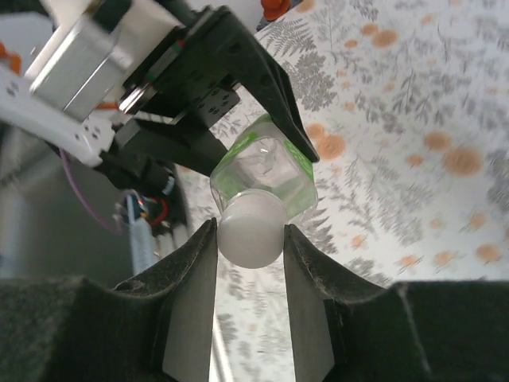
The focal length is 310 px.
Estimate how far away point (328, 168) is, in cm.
46.3
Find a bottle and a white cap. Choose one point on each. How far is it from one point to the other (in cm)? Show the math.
Bottle: pixel (262, 182), depth ≈ 18.5 cm
White cap: pixel (251, 224), depth ≈ 14.1 cm
Difference in the image plane ≈ 2.1 cm
Depth difference = 18.5 − 14.1 = 4.4 cm
Straight-line distance = √(difference in the image plane² + depth difference²) = √(2.1² + 4.4²) = 4.9 cm
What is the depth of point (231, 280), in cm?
45.0
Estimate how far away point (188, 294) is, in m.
0.079
